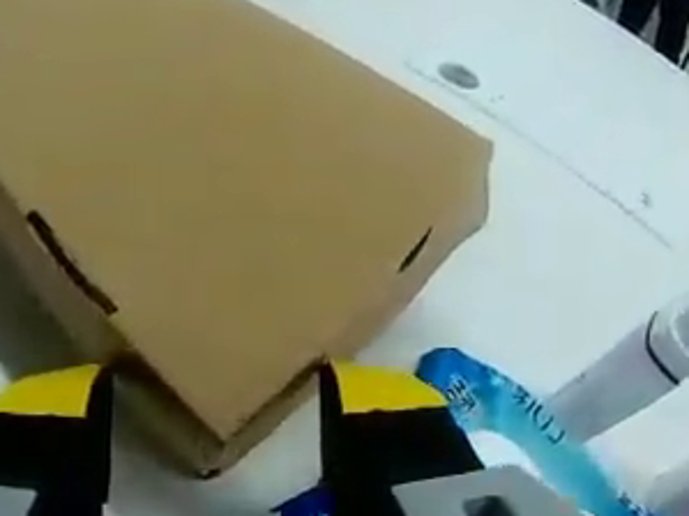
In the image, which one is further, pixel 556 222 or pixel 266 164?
pixel 556 222

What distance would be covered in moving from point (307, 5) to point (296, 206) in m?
0.367

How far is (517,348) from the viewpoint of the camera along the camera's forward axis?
249 millimetres

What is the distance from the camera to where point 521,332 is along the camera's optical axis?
10.10 inches

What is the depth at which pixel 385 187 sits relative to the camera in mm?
150

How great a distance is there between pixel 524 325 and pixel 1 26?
303mm

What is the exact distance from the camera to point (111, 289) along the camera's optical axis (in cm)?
10.5

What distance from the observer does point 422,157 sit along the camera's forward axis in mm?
164

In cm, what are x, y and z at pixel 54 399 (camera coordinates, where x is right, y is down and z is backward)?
(-5.8, 3.3, -8.7)

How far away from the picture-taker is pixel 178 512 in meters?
0.158

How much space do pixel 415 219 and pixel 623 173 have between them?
0.351 metres

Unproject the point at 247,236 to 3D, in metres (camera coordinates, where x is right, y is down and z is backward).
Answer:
(-0.025, -0.006, -0.125)

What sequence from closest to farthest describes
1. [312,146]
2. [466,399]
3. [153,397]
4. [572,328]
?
[153,397] < [312,146] < [466,399] < [572,328]

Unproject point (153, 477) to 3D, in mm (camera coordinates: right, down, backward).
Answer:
(-65, 87, -163)

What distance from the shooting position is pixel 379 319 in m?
0.141

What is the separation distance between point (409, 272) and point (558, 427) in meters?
0.111

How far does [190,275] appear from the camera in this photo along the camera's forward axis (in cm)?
11.4

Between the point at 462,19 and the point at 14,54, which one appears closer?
the point at 14,54

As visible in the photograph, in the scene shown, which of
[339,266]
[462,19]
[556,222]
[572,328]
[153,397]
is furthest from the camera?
[462,19]

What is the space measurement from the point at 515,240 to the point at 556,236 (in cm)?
4.1

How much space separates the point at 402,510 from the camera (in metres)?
0.068

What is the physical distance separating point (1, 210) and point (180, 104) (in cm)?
7.0

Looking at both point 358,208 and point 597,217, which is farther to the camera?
point 597,217
